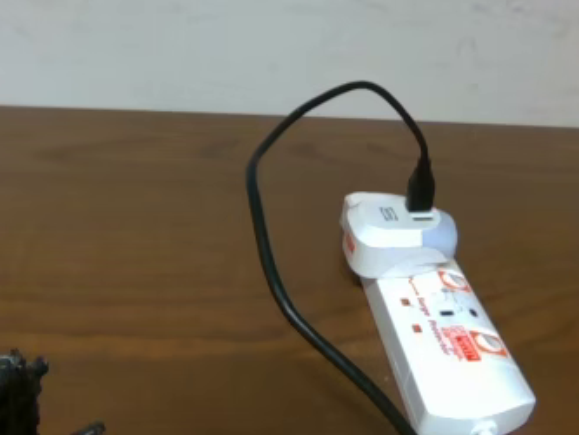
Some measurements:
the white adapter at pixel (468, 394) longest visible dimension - 0.16 m
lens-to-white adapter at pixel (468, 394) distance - 0.28 m
